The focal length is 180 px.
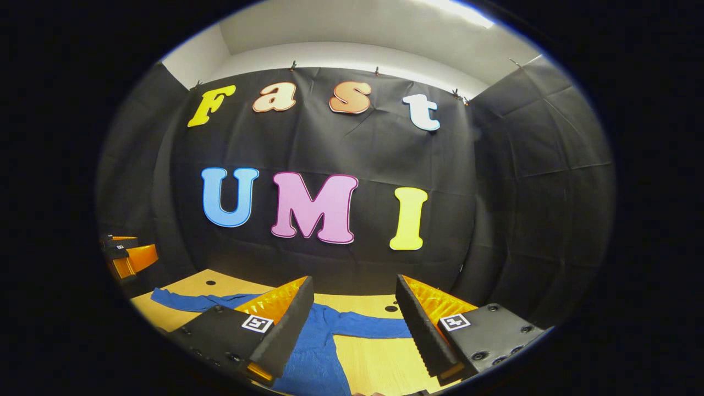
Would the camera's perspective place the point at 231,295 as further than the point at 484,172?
No

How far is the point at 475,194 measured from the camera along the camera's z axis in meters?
0.799

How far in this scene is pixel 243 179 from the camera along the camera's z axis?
684mm

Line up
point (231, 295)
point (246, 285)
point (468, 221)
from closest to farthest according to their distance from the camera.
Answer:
point (231, 295) → point (246, 285) → point (468, 221)

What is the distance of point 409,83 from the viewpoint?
2.525 feet

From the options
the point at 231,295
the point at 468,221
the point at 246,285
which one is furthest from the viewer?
the point at 468,221

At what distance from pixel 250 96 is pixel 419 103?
36.03 inches

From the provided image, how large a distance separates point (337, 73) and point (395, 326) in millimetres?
1363

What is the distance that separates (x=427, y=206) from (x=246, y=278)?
996 mm

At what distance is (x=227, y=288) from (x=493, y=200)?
4.643ft

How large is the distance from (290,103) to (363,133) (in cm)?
40.8

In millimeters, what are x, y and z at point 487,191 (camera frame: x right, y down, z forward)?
(709, -62, 736)

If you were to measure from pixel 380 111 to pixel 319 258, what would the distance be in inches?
32.60

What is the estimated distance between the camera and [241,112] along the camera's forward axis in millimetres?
656

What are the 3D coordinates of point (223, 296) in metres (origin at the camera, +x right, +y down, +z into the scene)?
(-0.582, 0.478, 0.516)

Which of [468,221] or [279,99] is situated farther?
[468,221]

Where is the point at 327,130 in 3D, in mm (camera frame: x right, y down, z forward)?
(-112, -361, 716)

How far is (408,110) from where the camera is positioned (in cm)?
76.5

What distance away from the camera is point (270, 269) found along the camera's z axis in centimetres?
71.8

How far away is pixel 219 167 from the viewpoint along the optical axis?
661 millimetres

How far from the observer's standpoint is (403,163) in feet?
2.477

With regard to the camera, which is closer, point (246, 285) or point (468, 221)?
point (246, 285)

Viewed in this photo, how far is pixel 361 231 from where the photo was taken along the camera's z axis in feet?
2.405
